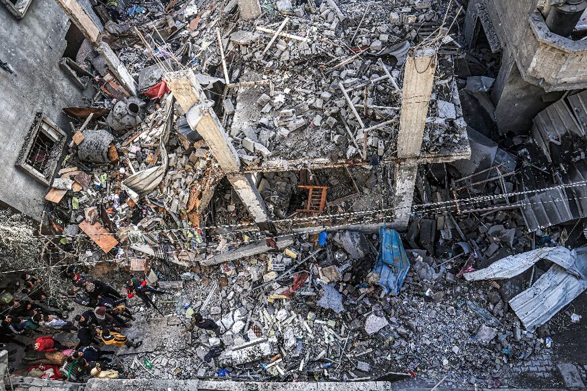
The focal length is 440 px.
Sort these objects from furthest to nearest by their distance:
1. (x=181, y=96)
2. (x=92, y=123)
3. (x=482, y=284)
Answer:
1. (x=92, y=123)
2. (x=482, y=284)
3. (x=181, y=96)

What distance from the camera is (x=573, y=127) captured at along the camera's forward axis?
1091 cm

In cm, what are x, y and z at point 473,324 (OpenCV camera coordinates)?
(436, 312, 1078)

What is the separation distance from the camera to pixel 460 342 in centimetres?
1059

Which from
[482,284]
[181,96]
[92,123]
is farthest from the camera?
[92,123]

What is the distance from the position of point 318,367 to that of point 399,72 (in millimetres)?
7527

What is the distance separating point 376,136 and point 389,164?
41.0 inches

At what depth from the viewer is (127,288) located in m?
12.4

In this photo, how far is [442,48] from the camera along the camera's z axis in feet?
38.7

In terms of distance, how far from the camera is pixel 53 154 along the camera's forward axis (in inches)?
522

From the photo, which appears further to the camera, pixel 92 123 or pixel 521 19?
pixel 92 123

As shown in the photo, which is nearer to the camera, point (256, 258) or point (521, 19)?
point (521, 19)

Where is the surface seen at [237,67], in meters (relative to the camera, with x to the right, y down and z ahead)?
(-1.57, -3.60, 12.57)

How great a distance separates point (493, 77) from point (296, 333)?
29.9ft

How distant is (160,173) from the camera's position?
12.3 m

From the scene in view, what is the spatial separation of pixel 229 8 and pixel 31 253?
9214mm

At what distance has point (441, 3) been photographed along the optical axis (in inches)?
496

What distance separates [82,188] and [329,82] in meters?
7.82

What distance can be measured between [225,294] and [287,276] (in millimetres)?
1758

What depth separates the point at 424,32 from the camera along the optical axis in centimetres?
1180

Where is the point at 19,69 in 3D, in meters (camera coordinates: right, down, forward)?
(-7.66, -3.53, 12.45)

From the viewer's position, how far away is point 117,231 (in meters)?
12.6
